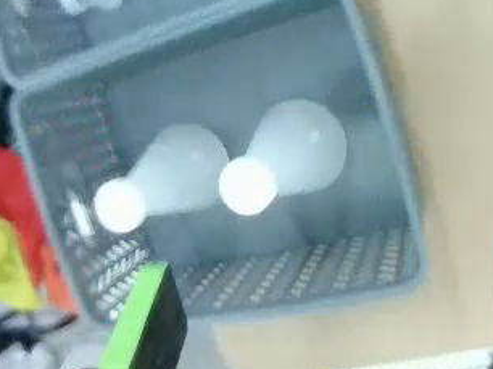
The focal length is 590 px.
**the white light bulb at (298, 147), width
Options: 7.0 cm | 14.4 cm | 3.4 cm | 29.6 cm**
7.0 cm

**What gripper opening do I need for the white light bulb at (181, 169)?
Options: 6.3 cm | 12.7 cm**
6.3 cm

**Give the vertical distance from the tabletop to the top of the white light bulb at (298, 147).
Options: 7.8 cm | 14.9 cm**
14.9 cm

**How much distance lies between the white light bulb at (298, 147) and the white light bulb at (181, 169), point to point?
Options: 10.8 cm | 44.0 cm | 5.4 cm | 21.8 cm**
10.8 cm

